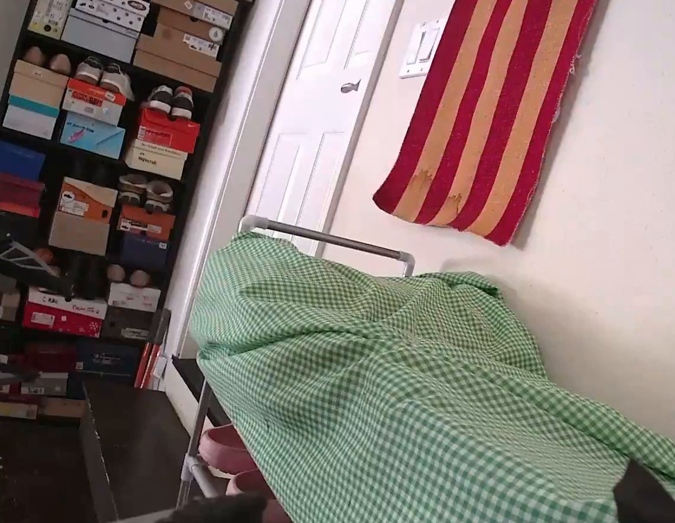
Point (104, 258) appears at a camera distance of 227cm.
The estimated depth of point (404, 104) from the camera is 114cm.
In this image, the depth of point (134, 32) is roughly 218cm.
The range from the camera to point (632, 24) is 70cm.
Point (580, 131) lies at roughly 73cm from the camera.
